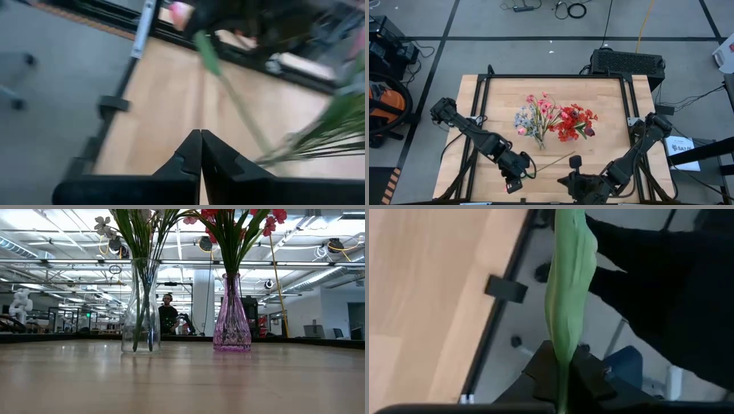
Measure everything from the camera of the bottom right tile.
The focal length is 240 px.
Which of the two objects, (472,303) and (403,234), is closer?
(403,234)

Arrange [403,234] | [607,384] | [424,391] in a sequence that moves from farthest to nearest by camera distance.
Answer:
[424,391] > [403,234] > [607,384]

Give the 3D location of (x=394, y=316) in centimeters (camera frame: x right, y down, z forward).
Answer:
(-16.4, 0.6, 23.9)

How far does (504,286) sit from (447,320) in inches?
3.16

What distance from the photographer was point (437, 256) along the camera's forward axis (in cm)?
24.8

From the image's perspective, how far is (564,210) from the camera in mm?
81

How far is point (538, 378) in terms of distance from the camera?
0.226 feet

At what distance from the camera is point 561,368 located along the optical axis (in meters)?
0.084

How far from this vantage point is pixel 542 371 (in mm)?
73

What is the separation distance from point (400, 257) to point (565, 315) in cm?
21.5

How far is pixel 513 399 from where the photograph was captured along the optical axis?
57 millimetres

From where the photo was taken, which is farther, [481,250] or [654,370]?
[654,370]

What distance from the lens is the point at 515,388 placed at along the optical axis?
6.3 cm

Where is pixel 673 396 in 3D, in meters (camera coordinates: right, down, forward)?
(0.617, 0.436, 1.275)

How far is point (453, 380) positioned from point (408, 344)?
80 mm

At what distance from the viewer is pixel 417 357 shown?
0.269 meters

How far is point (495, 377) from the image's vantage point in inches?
13.73

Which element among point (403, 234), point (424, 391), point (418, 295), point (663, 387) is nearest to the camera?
point (403, 234)

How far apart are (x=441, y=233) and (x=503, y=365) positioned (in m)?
0.201

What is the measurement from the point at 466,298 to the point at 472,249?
0.058 metres

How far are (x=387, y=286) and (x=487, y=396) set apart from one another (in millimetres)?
208

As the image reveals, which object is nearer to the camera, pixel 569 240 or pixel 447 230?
pixel 569 240

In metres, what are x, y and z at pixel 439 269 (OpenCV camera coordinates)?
(-0.121, -0.046, 0.253)
